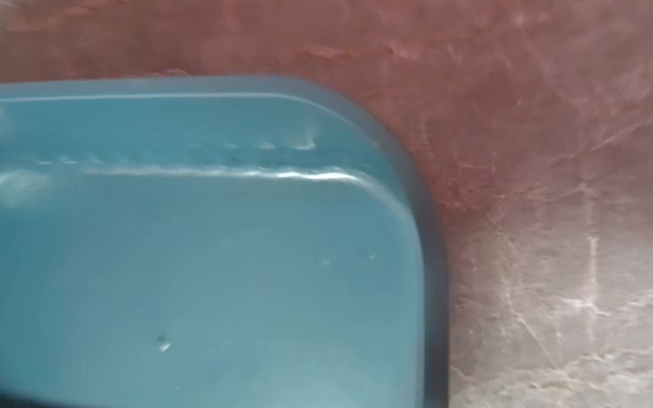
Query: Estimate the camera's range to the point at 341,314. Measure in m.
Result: Looks like 0.186 m.
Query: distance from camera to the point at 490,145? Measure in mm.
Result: Roughly 174 mm from the viewpoint.
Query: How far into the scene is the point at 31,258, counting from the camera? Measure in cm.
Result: It's about 23.7 cm away.
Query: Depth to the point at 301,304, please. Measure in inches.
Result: Maybe 7.6 in.
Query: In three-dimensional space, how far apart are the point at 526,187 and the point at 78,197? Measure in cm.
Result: Somewhere around 18.7 cm.
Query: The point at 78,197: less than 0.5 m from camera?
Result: Yes
